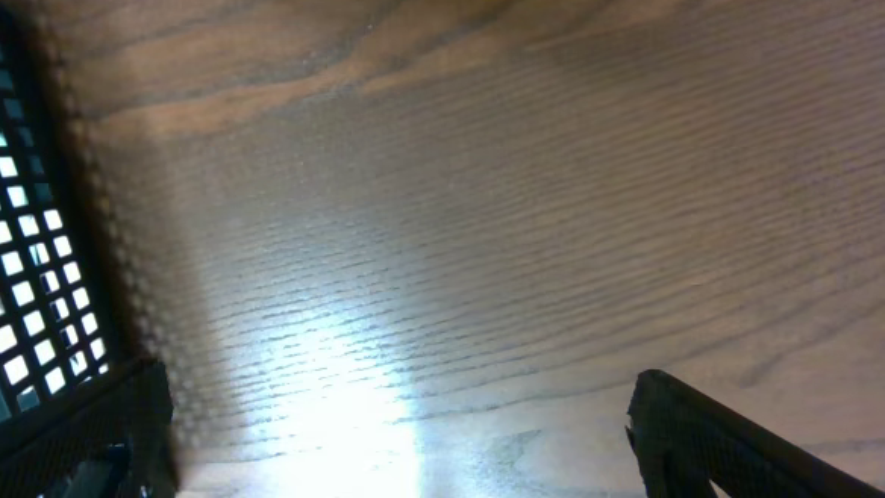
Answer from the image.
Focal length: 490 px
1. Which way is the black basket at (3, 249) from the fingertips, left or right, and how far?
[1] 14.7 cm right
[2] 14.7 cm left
2
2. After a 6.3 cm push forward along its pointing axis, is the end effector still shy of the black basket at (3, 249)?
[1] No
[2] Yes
2
